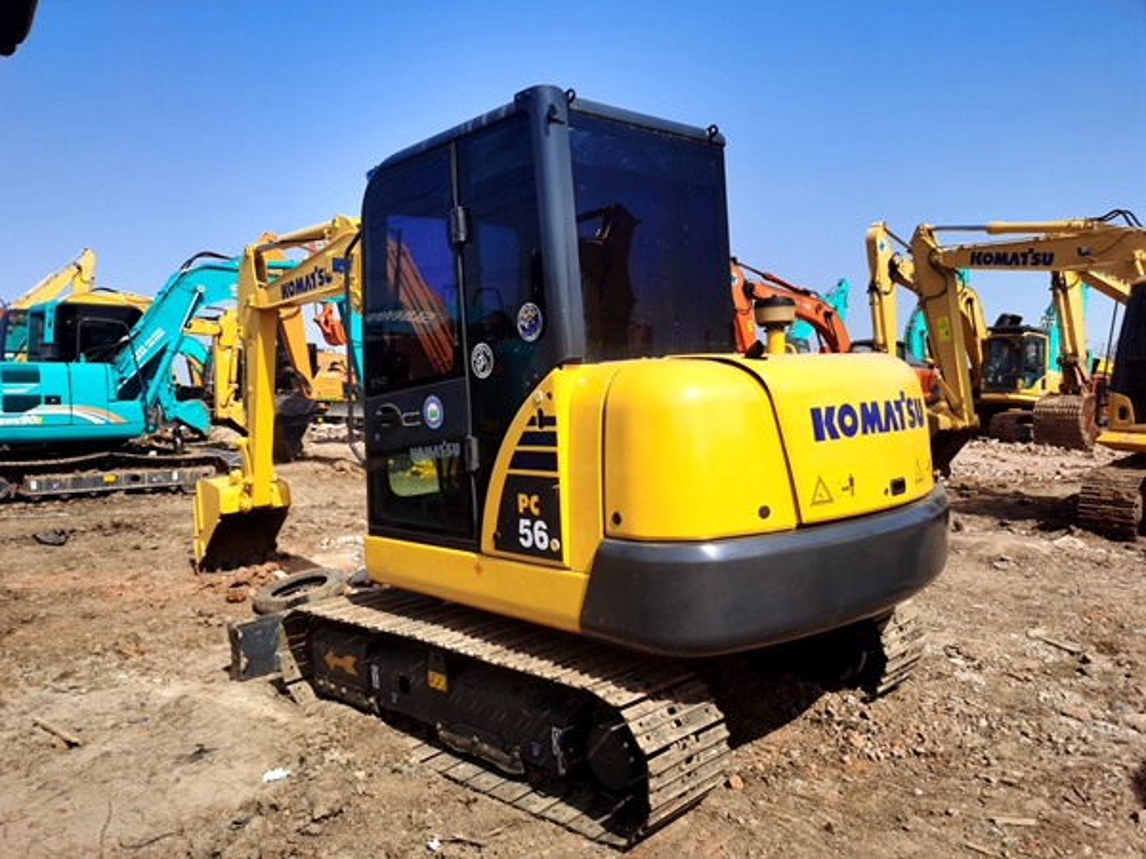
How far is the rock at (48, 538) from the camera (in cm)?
870.0
